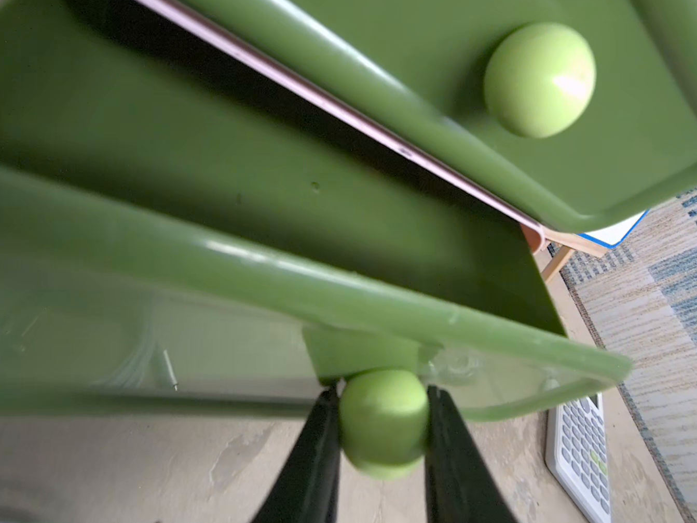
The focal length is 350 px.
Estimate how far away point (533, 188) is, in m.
0.11
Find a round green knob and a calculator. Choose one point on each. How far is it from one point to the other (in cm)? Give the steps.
Round green knob: at (539, 81), depth ~ 6.9 cm
Calculator: at (577, 433), depth ~ 33.8 cm
Gap across the image ~ 27.5 cm
Depth gap = 33.8 - 6.9 = 26.9 cm
Distance = sqrt(gap across the image**2 + depth gap**2) = sqrt(27.5**2 + 26.9**2) = 38.5 cm
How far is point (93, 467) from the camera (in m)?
0.13
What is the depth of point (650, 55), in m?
0.08
